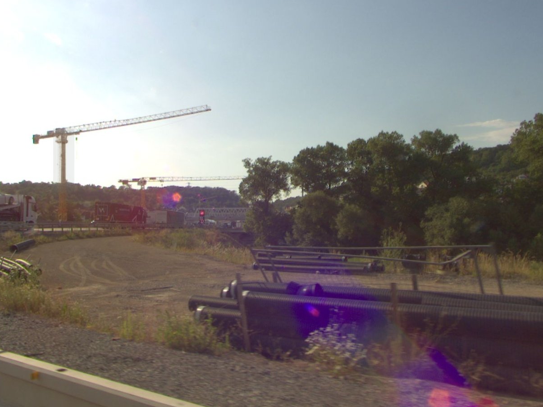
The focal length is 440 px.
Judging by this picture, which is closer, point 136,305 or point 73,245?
point 136,305

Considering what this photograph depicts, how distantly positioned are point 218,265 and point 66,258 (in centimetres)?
878

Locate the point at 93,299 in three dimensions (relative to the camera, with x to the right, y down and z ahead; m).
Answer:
(-5.29, 2.73, 12.55)

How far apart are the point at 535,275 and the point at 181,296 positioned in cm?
1226

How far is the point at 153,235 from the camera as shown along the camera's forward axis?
56.8 meters

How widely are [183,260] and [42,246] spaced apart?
13007 millimetres

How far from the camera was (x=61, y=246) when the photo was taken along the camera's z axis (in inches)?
1285

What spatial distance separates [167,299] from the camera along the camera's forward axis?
12804mm

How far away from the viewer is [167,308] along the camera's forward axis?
11134 mm

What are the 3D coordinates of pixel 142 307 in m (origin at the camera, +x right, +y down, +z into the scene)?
(-3.37, 2.60, 11.12)

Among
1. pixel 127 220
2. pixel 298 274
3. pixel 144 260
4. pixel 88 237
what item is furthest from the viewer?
pixel 127 220

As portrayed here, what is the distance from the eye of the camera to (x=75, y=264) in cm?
2210

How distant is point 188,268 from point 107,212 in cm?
4928

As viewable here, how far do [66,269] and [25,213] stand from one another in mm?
31626

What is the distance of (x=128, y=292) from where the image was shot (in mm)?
13997

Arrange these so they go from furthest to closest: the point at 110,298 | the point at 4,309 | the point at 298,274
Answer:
the point at 298,274
the point at 110,298
the point at 4,309

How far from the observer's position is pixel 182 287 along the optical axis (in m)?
15.1

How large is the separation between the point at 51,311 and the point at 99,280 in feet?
31.9

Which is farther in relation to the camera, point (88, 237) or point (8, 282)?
point (88, 237)

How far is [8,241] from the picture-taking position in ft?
97.9

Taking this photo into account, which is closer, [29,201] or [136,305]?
[136,305]

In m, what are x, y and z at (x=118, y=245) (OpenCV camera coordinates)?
(-12.58, 3.28, 35.20)

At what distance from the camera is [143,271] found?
20738 mm
